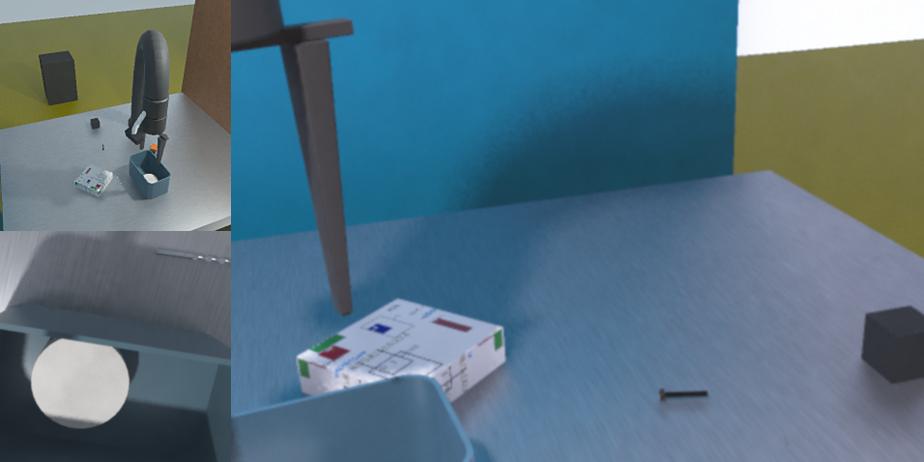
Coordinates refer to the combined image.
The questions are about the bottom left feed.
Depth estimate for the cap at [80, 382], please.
22.6 cm
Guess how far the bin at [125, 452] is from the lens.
25.4 cm
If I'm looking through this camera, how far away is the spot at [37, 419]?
25.2 cm
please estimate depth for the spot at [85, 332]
17.7 cm
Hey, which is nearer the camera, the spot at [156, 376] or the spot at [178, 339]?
the spot at [178, 339]
